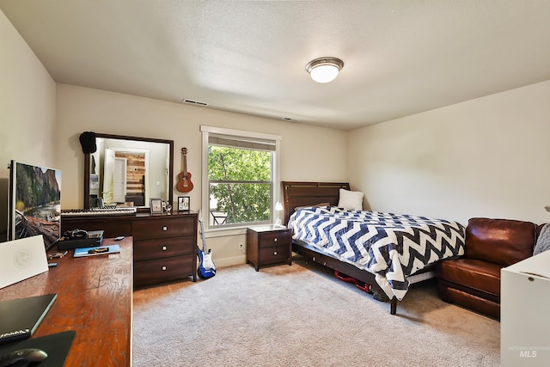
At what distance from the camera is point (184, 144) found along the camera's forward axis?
11.7ft

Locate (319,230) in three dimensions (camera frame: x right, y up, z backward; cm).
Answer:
(61, -65, -349)

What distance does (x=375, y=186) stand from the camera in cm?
460

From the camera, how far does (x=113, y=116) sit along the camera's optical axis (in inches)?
123

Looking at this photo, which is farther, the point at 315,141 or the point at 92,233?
the point at 315,141

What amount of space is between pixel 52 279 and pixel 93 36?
1786 mm

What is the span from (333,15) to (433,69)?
1.36m

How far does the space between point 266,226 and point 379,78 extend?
2.61m

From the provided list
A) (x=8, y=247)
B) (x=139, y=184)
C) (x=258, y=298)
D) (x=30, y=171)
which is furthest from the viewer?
(x=139, y=184)

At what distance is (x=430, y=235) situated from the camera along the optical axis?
2.76 meters

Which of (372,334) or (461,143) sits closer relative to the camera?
(372,334)

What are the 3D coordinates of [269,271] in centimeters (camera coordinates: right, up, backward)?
(-8, -125, -362)

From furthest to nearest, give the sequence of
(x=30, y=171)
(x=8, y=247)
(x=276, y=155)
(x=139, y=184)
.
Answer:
(x=276, y=155)
(x=139, y=184)
(x=30, y=171)
(x=8, y=247)

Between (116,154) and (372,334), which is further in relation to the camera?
(116,154)

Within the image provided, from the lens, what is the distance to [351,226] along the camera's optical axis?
9.98 ft

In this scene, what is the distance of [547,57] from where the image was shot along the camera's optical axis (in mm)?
2215

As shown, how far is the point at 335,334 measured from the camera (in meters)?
2.11

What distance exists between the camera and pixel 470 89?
2.95m

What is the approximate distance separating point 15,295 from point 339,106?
3556 mm

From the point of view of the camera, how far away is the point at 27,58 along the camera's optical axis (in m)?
2.08

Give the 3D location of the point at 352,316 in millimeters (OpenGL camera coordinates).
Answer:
(736, -1261, -2404)

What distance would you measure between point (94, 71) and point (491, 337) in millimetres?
4318

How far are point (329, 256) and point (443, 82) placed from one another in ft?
7.87
